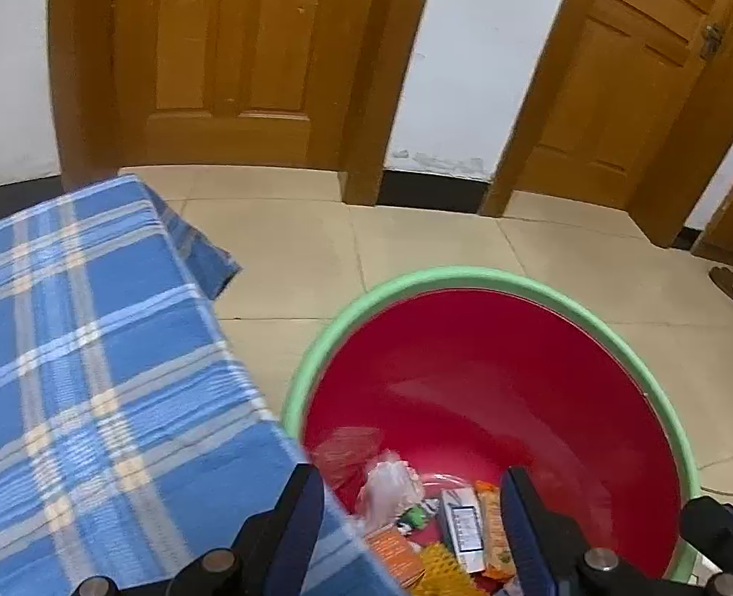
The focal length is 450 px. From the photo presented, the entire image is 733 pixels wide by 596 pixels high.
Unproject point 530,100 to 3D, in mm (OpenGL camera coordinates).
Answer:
(462, 602, -1162)

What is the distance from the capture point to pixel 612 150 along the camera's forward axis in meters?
1.55

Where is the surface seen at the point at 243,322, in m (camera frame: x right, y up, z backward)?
(-0.277, -0.049, -0.971)

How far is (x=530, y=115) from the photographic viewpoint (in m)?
1.20

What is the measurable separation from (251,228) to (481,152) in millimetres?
712

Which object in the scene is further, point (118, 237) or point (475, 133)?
point (475, 133)

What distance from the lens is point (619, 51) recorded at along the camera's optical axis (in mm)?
1239

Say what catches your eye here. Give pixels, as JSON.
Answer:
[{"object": "tablecloth", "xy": [26, 390]}]

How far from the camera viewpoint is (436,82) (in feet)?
3.64

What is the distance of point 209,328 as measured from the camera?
0.688ft

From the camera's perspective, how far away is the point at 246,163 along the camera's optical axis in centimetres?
142.9

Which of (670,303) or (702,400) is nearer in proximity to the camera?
(702,400)

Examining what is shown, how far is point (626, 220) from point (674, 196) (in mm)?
265

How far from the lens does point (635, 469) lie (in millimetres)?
243

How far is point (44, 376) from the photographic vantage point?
0.17 metres

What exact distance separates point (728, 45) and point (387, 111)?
4.707 feet

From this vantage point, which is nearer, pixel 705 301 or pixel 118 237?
pixel 118 237

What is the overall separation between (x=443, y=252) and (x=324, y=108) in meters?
0.60
